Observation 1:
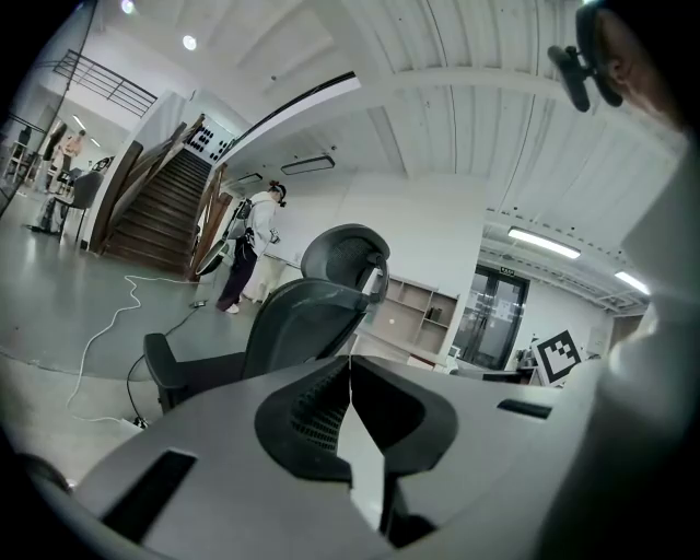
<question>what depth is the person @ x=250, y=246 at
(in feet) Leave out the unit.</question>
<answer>4.7</answer>
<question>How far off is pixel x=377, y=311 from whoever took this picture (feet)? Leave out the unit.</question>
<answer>5.9</answer>
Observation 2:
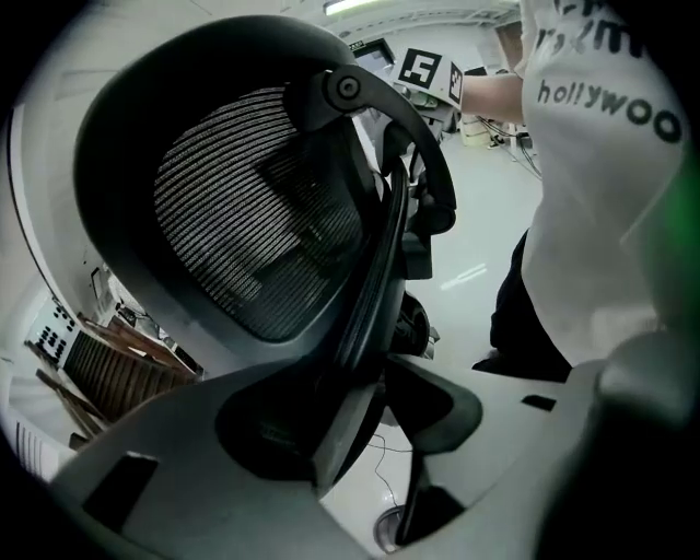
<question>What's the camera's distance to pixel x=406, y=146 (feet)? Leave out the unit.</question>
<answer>0.7</answer>
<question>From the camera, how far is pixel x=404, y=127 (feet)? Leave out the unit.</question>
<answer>0.6</answer>
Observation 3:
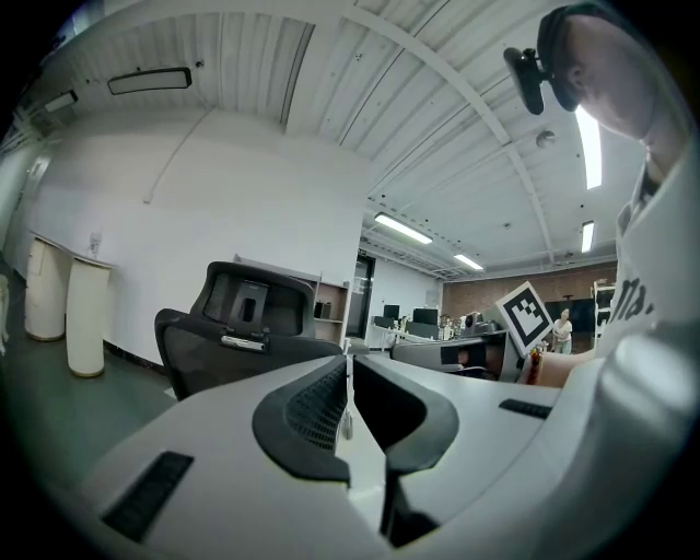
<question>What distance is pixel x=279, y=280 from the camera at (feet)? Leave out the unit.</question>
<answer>1.2</answer>
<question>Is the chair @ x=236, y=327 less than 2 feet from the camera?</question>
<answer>yes</answer>
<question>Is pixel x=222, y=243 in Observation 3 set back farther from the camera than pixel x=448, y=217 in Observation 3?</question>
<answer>no</answer>
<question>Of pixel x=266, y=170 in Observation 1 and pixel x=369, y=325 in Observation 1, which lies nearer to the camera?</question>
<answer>pixel x=369, y=325 in Observation 1</answer>
